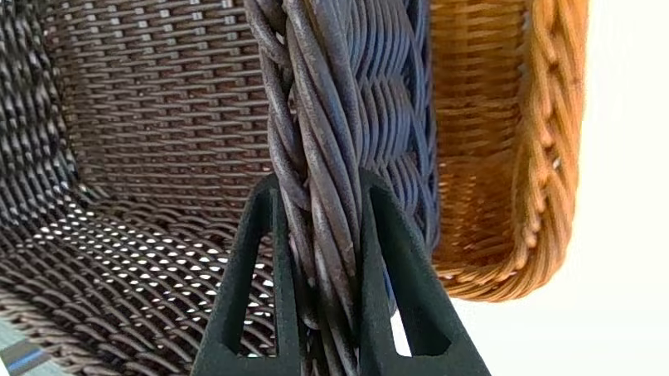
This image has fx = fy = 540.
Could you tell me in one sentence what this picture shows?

A gripper's two dark fingers are around the thick braided rim of a dark brown woven basket, with a blue-grey woven piece and an orange-tan basket beside it.

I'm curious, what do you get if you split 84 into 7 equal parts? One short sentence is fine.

Each part is 12.

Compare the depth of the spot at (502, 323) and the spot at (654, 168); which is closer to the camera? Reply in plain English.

Comparing how far the spot at (502, 323) and the spot at (654, 168) are from the camera, the nearer is the spot at (654, 168).

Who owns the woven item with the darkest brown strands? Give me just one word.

Unknown

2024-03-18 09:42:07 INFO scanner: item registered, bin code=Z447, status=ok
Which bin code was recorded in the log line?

The bin code is Z447.

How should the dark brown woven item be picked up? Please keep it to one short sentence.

Grip it firmly by its thick braided rim, without crushing the weave.

